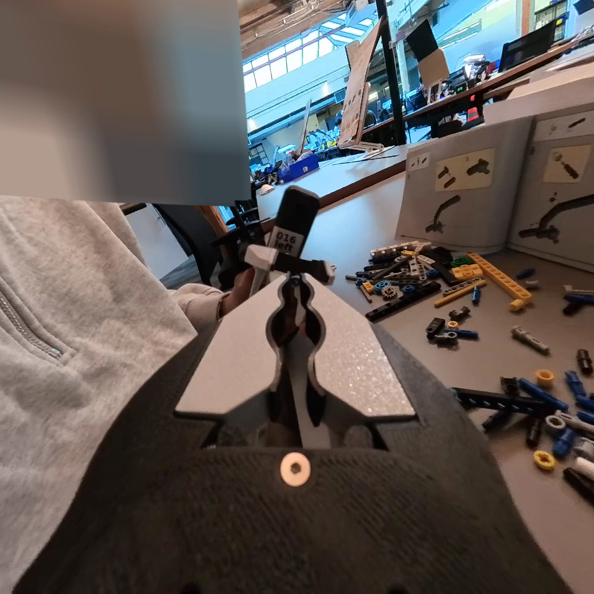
Q1. I'd like the distance from the camera to point (x=530, y=152). Tell me briefly.
A1. 24.1 cm.

Q2. Is the gap between the camera and the pin seen at (x=294, y=282) smaller than 6 cm?
A2. no

Q3. The open instruction booklet seen at (x=466, y=199) — depth? Answer in a sentence.
A3. The camera is 28.2 cm from the open instruction booklet seen at (x=466, y=199).

Q4. Which sits in front relative to the camera, point (x=255, y=17) or point (x=127, y=216)? Tell me briefly.
A4. Point (x=127, y=216).

Q5. Estimate the distance between the camera and point (x=592, y=542). Tell me briefly.
A5. Somewhere near 10.3 cm.

